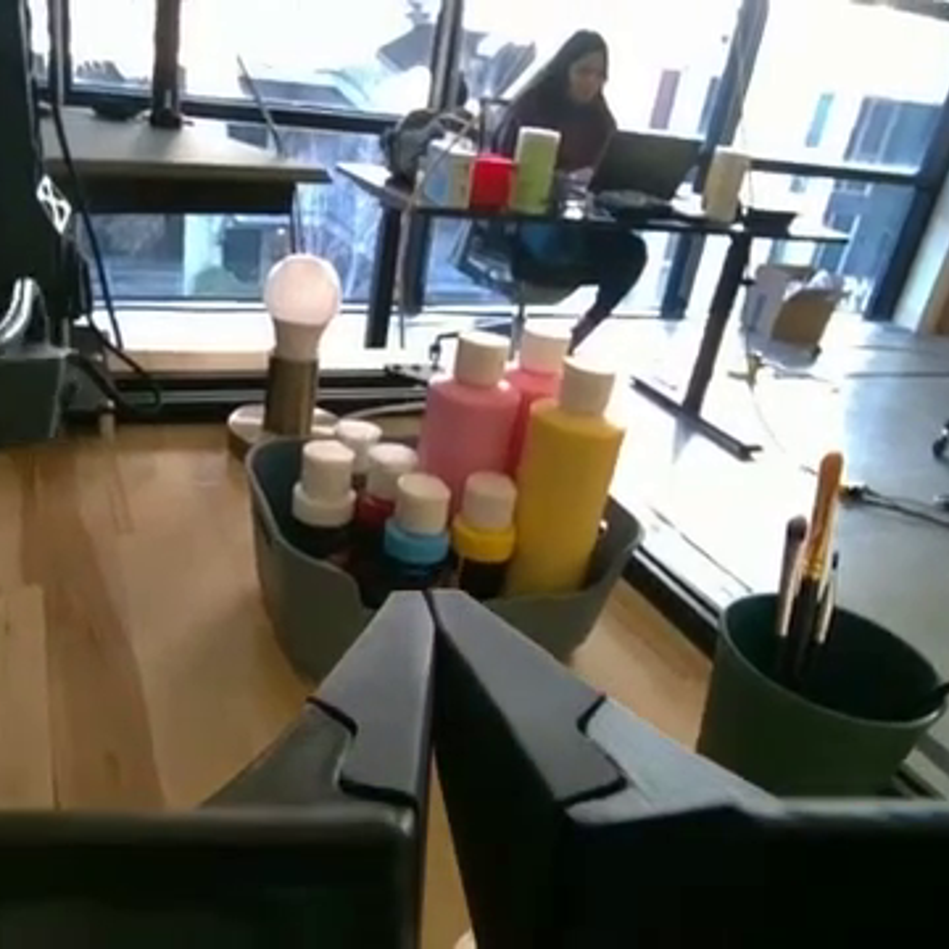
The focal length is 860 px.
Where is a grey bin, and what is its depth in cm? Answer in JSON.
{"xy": [309, 594], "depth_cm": 40.8}
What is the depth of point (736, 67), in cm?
388.6
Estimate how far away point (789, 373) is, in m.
4.028
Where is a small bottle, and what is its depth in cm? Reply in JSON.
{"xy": [486, 539], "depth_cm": 44.0}
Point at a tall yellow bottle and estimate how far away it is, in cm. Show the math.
Position in the image: (573, 444)
Edges: (540, 590), (590, 364)
Size in the image = √((590 - 540)² + (590 - 364)²) = 231 px
True size ≈ 12.4 cm
Depth = focal length · true size / size in the image = 860 · 12.4 / 231 = 46.2 cm
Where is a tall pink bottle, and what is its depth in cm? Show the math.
Position in the image: (467, 407)
Edges: (458, 503), (482, 336)
Size in the image = √((482 - 458)² + (503 - 336)²) = 169 px
True size ≈ 8.9 cm
Depth = focal length · true size / size in the image = 860 · 8.9 / 169 = 45.3 cm
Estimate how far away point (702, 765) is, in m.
0.064
